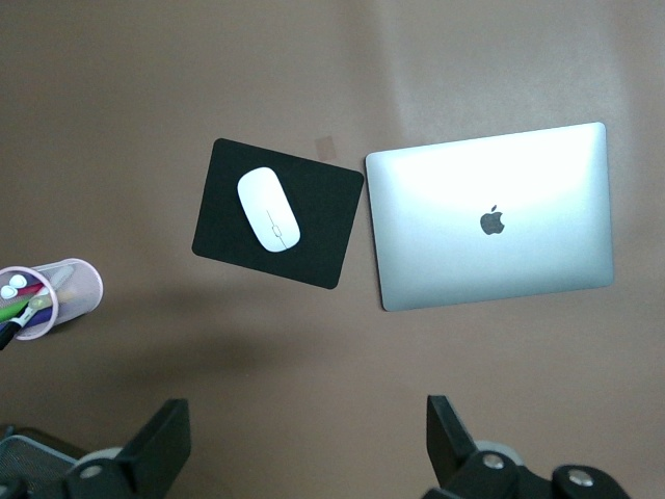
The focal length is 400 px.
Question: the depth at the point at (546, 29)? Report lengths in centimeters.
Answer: 49.5 cm.

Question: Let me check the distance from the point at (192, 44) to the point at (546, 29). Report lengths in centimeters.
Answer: 44.8 cm.

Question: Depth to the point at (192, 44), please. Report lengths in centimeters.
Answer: 52.1 cm.

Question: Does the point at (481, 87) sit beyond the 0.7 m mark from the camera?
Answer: No.

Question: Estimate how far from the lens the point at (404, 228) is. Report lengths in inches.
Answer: 20.8 in.

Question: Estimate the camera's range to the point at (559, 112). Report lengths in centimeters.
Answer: 50.5 cm.

